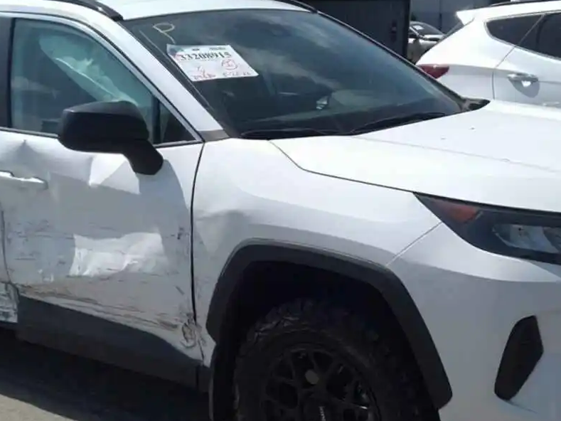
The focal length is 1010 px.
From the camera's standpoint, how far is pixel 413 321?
2.93 m

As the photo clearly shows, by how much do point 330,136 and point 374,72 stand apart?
0.90 metres

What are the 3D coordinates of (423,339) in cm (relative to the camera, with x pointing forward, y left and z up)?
(292, -42, -38)

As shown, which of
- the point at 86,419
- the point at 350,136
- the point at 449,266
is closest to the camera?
the point at 449,266

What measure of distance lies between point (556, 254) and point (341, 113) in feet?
4.07

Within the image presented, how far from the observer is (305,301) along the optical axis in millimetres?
3222

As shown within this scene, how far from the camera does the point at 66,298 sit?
13.2 feet

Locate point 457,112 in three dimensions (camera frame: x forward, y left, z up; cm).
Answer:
(419, -72, 40)

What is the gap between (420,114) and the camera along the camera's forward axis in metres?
4.04

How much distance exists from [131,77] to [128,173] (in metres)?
0.39

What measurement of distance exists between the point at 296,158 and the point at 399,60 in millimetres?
1565

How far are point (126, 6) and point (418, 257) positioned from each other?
1.84m

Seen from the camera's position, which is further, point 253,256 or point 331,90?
point 331,90

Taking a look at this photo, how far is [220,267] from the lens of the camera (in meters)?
3.39

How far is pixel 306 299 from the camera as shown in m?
3.23

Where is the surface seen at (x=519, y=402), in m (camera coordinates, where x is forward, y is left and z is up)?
(2.86, -0.68, -0.55)

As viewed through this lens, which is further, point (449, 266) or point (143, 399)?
point (143, 399)

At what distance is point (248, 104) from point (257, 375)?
101 centimetres

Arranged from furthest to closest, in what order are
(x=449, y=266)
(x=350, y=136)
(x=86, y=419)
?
(x=86, y=419), (x=350, y=136), (x=449, y=266)

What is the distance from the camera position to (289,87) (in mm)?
3916

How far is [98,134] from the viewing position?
348 cm

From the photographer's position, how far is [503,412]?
113 inches

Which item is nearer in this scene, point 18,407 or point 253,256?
point 253,256
